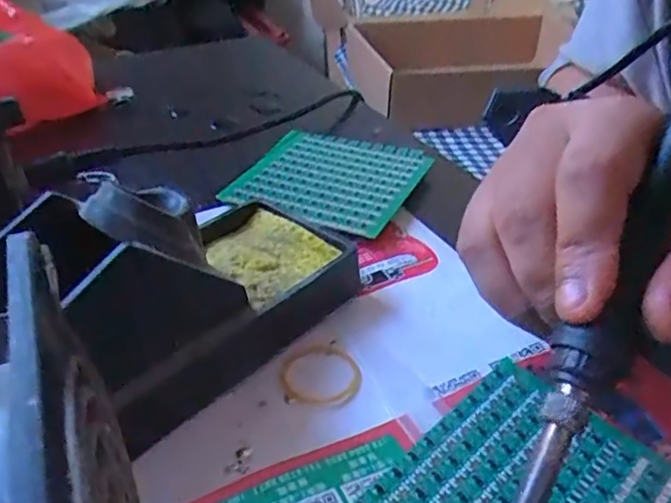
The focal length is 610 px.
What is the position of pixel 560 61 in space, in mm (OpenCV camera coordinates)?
(157, -133, 425)

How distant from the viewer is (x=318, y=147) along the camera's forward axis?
15.56 inches

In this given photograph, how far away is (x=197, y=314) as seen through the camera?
0.725 feet

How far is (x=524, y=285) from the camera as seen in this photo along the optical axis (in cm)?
19.8

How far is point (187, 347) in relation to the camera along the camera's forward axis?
222 mm

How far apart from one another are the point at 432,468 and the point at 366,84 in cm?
93.5

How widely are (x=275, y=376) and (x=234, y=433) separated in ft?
0.10

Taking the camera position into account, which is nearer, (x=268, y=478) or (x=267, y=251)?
(x=268, y=478)

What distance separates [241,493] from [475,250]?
4.39 inches

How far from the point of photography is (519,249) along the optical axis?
197 mm

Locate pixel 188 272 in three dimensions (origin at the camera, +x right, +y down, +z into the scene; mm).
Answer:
(-51, 7, 212)

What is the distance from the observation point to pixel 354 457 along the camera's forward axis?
20.9 centimetres

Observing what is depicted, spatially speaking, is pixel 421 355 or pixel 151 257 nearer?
pixel 151 257

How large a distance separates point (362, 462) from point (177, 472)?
0.208 ft

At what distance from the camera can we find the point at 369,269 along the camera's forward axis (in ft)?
0.99

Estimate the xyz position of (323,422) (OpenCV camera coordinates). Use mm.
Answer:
(-5, 64, 224)

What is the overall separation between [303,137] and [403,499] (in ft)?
0.88

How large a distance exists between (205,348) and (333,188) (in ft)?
0.49

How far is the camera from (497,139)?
834 mm

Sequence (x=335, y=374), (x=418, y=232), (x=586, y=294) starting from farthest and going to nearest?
1. (x=418, y=232)
2. (x=335, y=374)
3. (x=586, y=294)

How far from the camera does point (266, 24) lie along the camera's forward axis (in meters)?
2.02

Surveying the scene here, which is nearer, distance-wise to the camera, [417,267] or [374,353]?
[374,353]

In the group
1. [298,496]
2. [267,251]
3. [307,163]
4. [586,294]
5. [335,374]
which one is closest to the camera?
[586,294]
